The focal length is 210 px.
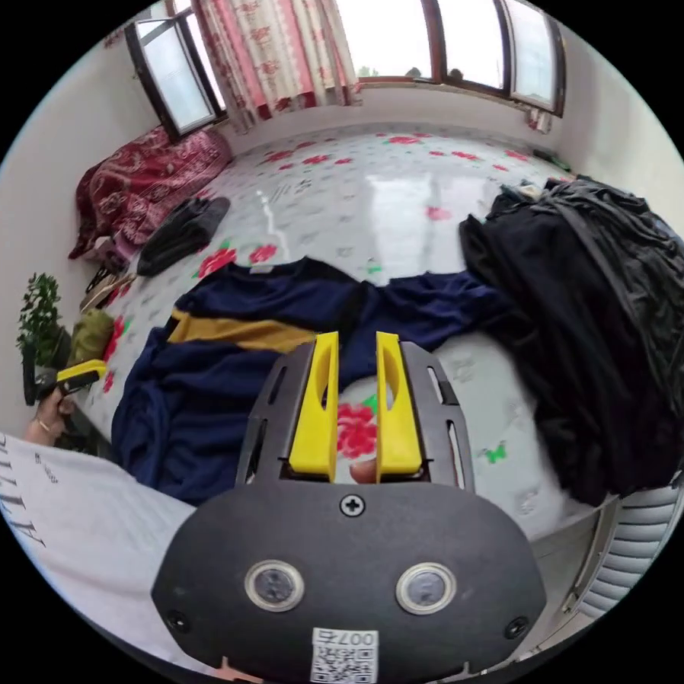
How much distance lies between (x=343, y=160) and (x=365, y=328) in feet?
3.71

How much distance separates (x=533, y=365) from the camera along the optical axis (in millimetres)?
312

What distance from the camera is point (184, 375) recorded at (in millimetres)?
431

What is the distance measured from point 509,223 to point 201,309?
929 mm

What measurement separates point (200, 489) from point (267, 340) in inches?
13.67

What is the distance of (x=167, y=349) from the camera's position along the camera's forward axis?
1.536ft

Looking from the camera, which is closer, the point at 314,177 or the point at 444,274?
the point at 444,274

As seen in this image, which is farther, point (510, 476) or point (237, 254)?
point (237, 254)

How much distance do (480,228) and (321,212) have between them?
1.732ft

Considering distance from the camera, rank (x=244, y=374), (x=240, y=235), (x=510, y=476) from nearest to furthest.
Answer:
(x=510, y=476) < (x=244, y=374) < (x=240, y=235)

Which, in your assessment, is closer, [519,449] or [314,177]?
[519,449]

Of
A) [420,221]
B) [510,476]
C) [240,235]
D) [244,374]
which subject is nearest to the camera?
[510,476]

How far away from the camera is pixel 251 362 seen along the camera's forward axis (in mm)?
426

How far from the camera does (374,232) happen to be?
0.58 m

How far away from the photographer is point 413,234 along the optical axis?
554mm

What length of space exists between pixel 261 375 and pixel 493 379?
1.495ft

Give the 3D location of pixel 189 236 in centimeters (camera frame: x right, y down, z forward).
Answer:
(-65.2, -44.6, 71.1)

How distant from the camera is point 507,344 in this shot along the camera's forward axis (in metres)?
0.35

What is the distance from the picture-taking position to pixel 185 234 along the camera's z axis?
70.5cm

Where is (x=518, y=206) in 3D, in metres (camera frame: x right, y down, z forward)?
(0.626, -0.483, 0.508)

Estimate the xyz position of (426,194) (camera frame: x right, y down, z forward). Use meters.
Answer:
(0.319, -0.559, 0.664)

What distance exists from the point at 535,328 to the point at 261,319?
1.969ft

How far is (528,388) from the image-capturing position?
0.32m
